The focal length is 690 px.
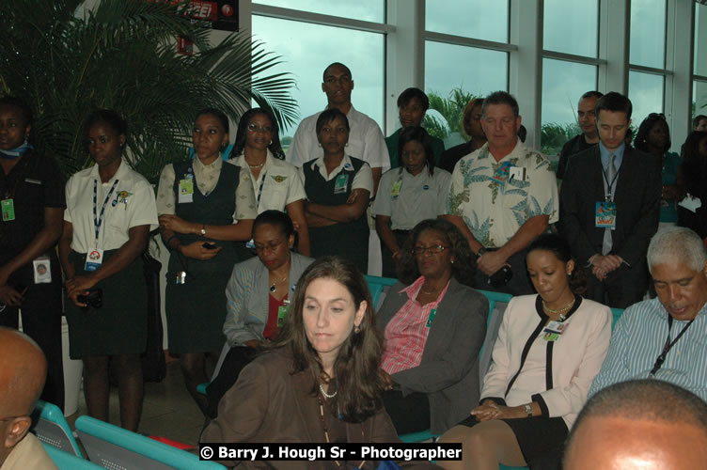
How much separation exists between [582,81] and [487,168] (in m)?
7.39

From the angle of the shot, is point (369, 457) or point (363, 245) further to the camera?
point (363, 245)

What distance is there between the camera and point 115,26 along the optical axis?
4.58 meters

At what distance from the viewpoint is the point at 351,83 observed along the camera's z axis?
532 cm

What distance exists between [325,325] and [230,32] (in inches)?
176

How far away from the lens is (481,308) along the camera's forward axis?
3127 mm

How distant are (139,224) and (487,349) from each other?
6.47 ft

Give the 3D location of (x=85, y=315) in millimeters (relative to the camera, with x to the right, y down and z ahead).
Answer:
(-1448, 434, 3742)

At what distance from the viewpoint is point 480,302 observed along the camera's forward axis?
3.14 m

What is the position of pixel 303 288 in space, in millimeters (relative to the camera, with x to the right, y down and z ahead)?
(-163, 172, 2246)

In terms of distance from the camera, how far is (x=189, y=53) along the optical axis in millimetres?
5734

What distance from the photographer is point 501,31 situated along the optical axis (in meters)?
9.49

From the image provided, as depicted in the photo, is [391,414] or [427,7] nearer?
[391,414]

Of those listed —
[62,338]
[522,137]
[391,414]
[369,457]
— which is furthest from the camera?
[522,137]

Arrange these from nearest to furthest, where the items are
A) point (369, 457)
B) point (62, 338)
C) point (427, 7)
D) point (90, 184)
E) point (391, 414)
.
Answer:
point (369, 457) < point (391, 414) < point (90, 184) < point (62, 338) < point (427, 7)

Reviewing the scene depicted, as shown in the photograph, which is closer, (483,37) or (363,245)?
(363,245)

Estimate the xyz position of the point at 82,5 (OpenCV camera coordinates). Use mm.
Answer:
(-2033, -1723, 5199)

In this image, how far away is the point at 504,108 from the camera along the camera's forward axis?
3.95m

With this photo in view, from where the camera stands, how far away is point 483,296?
10.4ft

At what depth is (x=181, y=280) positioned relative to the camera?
3.88m

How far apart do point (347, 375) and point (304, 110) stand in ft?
17.3

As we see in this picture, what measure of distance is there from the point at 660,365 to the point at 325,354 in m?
1.28

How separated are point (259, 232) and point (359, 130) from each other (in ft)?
6.81
